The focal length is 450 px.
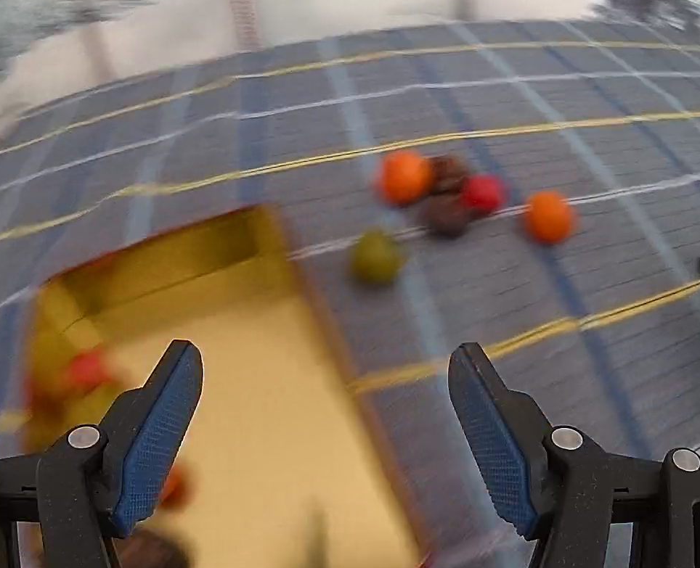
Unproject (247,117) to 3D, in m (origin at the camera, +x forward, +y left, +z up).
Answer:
(0.450, 0.111, 0.179)

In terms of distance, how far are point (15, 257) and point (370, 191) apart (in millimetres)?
340

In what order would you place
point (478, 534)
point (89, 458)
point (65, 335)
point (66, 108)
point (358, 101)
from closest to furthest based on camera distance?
point (89, 458)
point (478, 534)
point (65, 335)
point (358, 101)
point (66, 108)

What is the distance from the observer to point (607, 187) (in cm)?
33.6

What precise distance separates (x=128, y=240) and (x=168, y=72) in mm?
369

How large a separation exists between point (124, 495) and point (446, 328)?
22.6 cm

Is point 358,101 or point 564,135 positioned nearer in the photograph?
point 564,135

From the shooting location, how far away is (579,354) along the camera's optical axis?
244 mm

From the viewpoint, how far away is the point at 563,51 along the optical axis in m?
0.517

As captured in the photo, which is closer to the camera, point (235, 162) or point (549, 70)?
point (235, 162)

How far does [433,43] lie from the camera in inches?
21.42

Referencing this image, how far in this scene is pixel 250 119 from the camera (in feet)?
1.465

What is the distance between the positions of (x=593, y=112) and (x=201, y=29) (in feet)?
2.772

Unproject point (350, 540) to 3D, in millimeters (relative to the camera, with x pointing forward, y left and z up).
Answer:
(195, -2, -127)

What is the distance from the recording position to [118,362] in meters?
0.265

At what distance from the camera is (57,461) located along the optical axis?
0.207ft

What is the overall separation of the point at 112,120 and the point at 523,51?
56.0cm

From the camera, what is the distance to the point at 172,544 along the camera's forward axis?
0.180m

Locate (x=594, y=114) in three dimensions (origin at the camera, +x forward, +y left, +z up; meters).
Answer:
(0.410, -0.271, 0.176)

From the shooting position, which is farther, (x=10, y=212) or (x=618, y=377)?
(x=10, y=212)

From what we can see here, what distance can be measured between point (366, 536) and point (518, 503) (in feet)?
0.502

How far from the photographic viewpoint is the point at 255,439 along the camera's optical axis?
0.232 meters

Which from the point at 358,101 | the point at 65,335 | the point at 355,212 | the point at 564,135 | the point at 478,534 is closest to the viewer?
the point at 478,534
